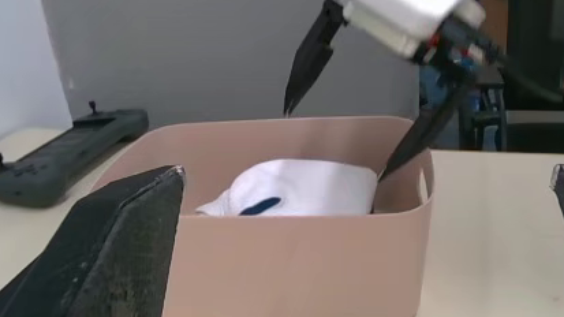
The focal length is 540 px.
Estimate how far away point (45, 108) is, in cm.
80.8
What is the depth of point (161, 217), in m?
0.087
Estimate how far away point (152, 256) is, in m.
0.082
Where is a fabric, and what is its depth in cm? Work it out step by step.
Pixel: (287, 186)
Edge pixels: (228, 188), (374, 188)
Apparent size = 374 - 228 = 146 px
Physical size ≈ 10.9 cm
Depth = focal length × physical size / apparent size = 540 × 10.9 / 146 = 40.3 cm
